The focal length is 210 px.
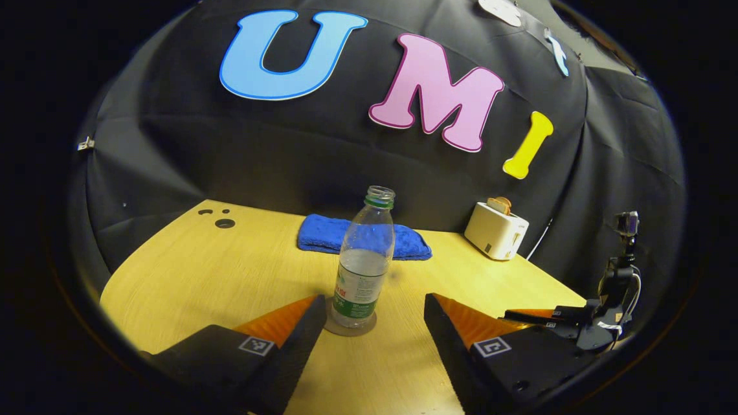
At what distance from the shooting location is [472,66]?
1.258ft

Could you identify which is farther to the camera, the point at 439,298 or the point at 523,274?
the point at 523,274

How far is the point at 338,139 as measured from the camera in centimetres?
45.4

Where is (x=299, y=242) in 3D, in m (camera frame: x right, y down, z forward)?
(-0.148, 0.084, 0.417)

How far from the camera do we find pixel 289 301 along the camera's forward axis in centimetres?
26.4

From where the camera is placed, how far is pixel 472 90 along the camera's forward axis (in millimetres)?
422

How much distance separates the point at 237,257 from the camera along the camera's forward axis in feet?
1.05

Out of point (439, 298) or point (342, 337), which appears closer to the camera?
point (439, 298)

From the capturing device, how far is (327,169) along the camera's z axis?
1.616ft

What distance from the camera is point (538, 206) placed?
713mm

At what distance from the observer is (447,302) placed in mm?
123

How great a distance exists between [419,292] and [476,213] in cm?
45.6

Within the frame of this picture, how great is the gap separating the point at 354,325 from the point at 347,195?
374mm

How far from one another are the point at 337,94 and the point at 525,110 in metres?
0.61

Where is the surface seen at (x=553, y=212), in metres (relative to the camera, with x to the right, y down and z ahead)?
(0.964, 0.034, 0.765)

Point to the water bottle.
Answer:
[362,266]

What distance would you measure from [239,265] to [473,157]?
2.162 ft
